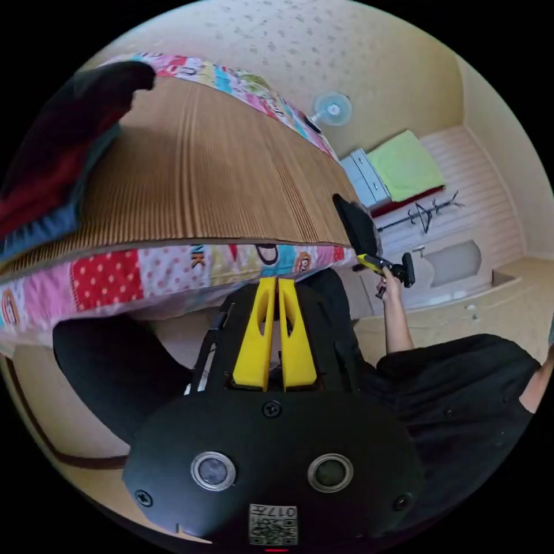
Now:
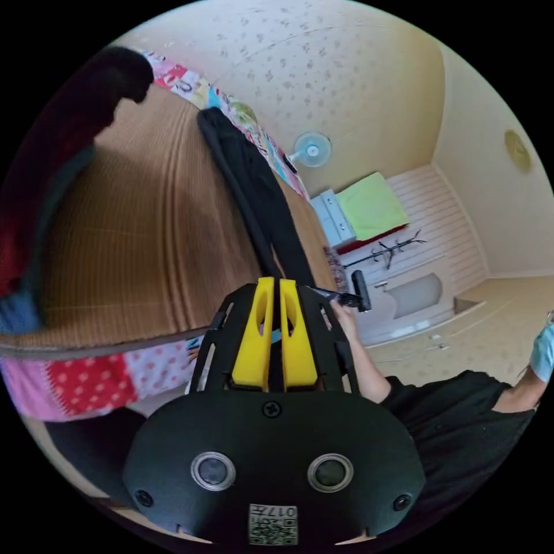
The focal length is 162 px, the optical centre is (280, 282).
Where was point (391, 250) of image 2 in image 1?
[429, 212]
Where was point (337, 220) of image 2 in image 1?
[370, 180]
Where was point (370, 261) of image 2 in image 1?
[407, 223]
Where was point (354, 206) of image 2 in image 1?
[387, 166]
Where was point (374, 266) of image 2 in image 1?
[412, 229]
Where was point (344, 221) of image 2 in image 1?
[377, 181]
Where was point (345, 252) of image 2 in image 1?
[381, 214]
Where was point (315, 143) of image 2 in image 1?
[335, 102]
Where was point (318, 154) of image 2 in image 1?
[340, 113]
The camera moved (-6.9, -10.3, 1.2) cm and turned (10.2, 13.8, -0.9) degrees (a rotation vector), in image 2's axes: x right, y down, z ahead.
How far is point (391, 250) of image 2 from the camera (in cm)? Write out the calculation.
In image 1: (429, 212)
Lens distortion: too large to triangulate
Depth ≈ 197.7 cm
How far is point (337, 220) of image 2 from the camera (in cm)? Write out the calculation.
In image 1: (370, 180)
Lens distortion: too large to triangulate
Depth ≈ 208.4 cm
